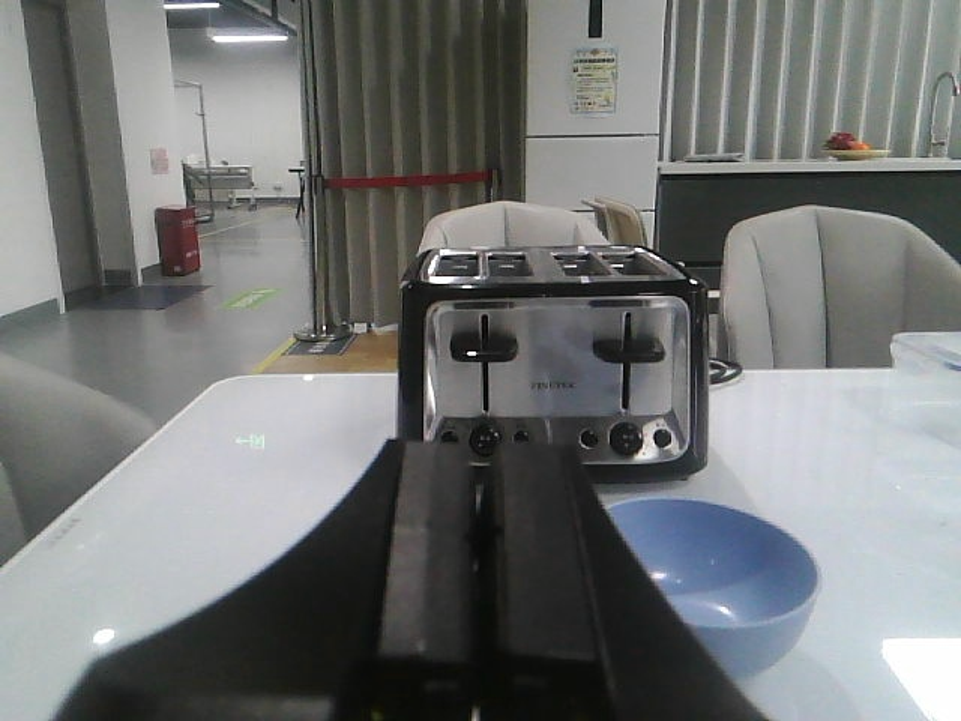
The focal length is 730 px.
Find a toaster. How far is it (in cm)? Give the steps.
Pixel: (565, 344)
Opposite edges: (398, 362), (706, 362)
Size in pixels = 706 − 398 = 308 px
Physical size ≈ 25.1 cm
Distance from the camera = focal length × physical size ÷ size in pixels = 730 × 25.1 ÷ 308 = 59.5 cm
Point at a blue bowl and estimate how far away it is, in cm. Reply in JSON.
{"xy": [736, 577], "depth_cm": 45.8}
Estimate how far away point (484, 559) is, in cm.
8.9
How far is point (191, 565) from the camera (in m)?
0.517
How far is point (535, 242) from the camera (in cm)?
158.4
